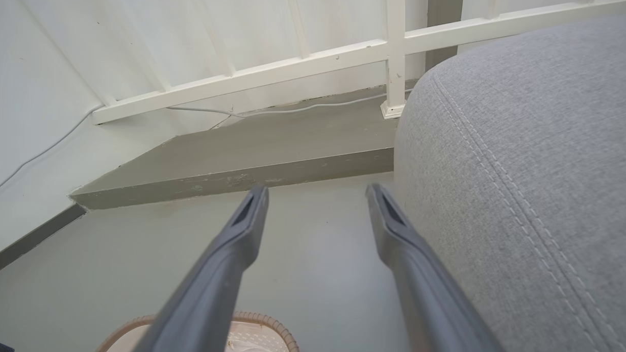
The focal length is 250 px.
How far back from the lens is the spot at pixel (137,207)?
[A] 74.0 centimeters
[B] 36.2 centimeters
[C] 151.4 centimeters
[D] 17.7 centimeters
A
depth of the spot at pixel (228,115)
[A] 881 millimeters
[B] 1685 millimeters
A
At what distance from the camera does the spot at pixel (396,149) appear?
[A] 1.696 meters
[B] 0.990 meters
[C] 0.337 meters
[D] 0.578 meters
C
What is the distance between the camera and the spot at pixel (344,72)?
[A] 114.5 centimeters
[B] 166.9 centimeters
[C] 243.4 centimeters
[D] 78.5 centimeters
D
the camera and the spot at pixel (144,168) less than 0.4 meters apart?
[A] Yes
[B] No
B
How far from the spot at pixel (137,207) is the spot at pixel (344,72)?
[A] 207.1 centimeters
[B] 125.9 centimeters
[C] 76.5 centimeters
C
